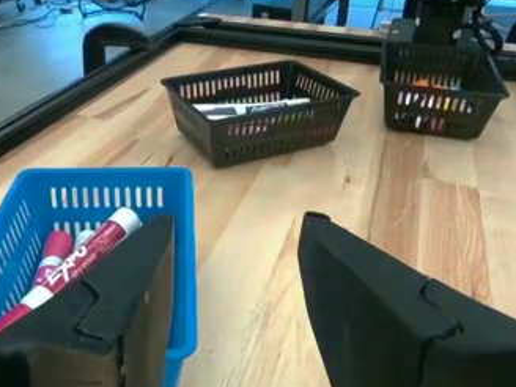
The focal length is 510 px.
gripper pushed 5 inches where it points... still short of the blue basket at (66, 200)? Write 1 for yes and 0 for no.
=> 1
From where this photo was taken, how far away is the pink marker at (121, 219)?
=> 12.5 inches
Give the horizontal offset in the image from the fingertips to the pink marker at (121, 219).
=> left by 2.2 inches
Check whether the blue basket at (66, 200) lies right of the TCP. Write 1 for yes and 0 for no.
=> 0
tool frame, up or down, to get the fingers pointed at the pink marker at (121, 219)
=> down
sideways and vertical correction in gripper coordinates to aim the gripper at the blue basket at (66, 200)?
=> left by 3.7 inches, down by 3.5 inches
